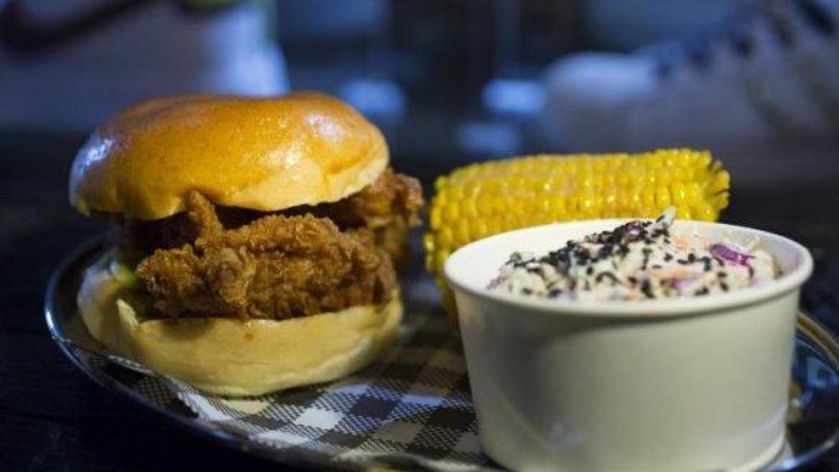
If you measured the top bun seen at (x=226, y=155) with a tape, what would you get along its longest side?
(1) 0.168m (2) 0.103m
2
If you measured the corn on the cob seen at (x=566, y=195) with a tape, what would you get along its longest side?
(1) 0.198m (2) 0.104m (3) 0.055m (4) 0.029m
2
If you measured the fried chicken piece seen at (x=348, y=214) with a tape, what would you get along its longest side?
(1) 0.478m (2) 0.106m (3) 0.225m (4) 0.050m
2
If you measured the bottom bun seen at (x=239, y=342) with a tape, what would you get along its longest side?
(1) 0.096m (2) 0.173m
1
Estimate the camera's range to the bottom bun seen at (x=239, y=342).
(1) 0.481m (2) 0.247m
1
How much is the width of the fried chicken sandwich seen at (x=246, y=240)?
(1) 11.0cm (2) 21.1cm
1
